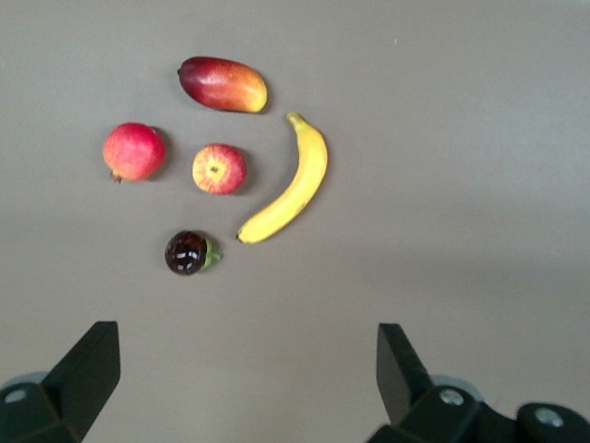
Is the gap between the fingertips and the banana smaller than 32 inches? Reply YES or NO. YES
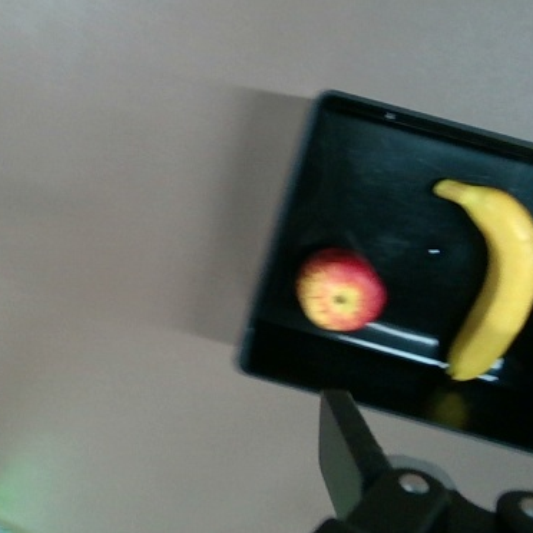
Is the gap between the fingertips and the banana smaller than 9.4 inches? Reply YES or NO. NO
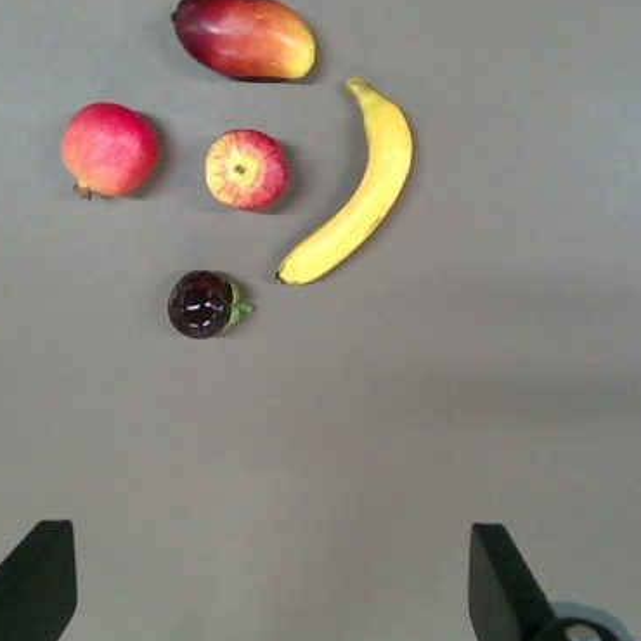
Is the gap between the fingertips and the banana smaller than 8 inches? Reply YES or NO. NO
